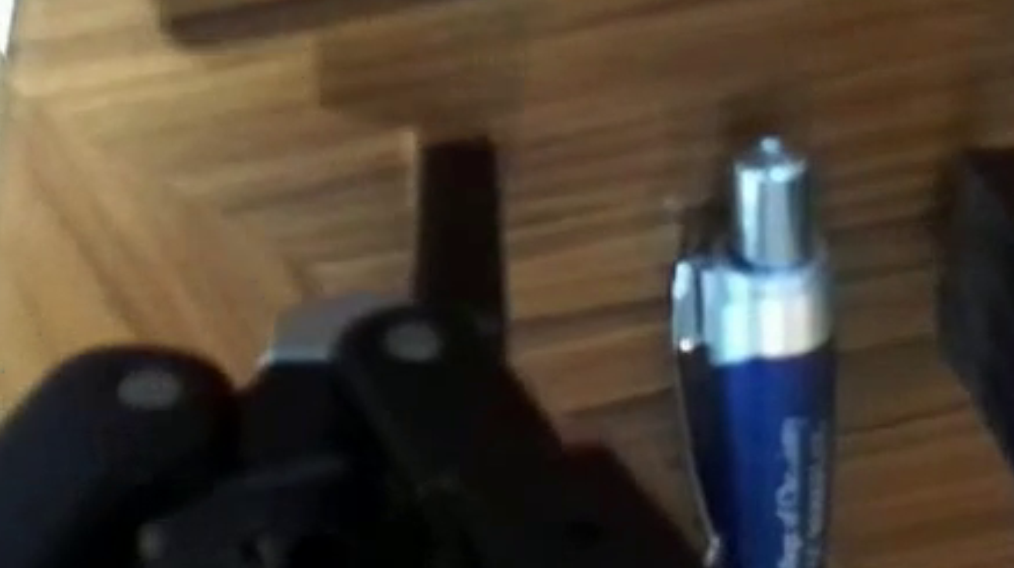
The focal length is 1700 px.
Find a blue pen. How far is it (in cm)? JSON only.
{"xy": [778, 467], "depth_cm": 17.0}
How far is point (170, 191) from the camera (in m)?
0.16
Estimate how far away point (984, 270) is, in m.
0.16
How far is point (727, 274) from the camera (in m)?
0.17
